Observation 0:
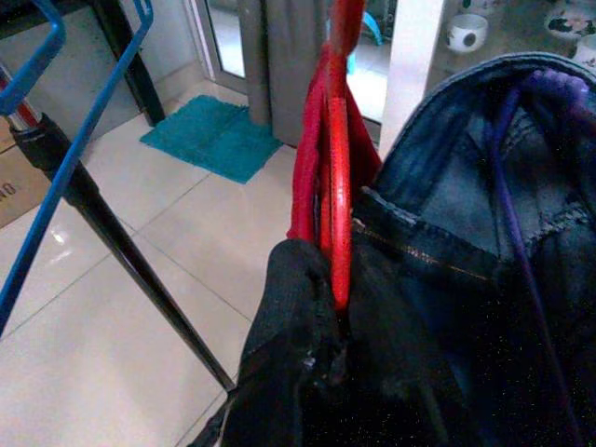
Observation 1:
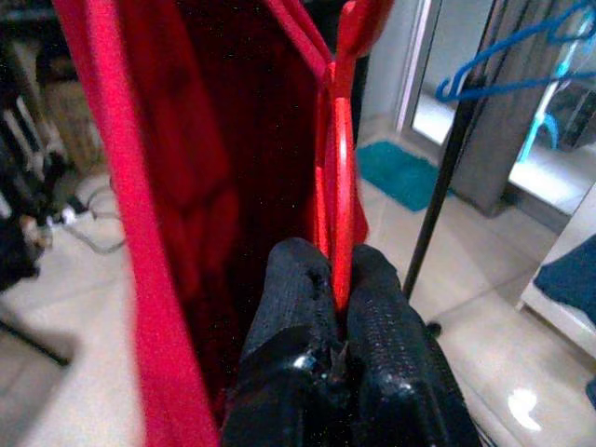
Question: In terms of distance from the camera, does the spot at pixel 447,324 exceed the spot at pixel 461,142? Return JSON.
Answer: {"estimate": true}

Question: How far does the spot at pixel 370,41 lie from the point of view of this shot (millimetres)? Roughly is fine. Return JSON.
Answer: {"estimate_mm": 73}

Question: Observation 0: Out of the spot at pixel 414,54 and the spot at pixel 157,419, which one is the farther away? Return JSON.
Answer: {"estimate": "spot at pixel 157,419"}

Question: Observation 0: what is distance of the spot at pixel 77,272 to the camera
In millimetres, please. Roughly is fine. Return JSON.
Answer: {"estimate_mm": 945}

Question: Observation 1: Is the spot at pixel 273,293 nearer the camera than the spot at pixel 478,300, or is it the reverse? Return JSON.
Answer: {"estimate": "spot at pixel 273,293"}

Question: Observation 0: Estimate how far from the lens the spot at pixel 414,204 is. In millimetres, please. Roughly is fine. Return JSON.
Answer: {"estimate_mm": 147}

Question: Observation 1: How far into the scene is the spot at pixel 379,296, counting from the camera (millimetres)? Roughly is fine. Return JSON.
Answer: {"estimate_mm": 70}

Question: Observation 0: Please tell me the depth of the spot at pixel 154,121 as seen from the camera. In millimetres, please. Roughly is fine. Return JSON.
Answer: {"estimate_mm": 1293}

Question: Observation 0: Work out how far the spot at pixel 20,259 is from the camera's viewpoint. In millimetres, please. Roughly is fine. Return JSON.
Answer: {"estimate_mm": 169}

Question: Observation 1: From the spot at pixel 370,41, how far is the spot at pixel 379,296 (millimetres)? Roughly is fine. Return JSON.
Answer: {"estimate_mm": 49}

